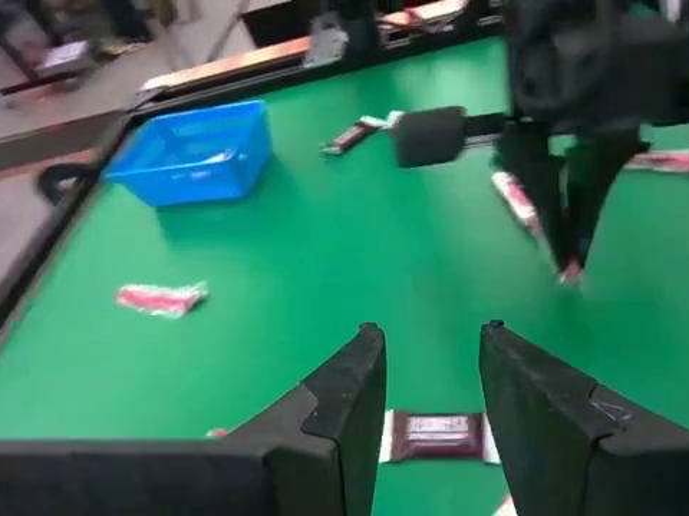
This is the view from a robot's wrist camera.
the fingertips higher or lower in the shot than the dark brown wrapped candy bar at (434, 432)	Higher.
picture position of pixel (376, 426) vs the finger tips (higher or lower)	Lower.
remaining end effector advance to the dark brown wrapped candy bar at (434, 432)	123 mm.
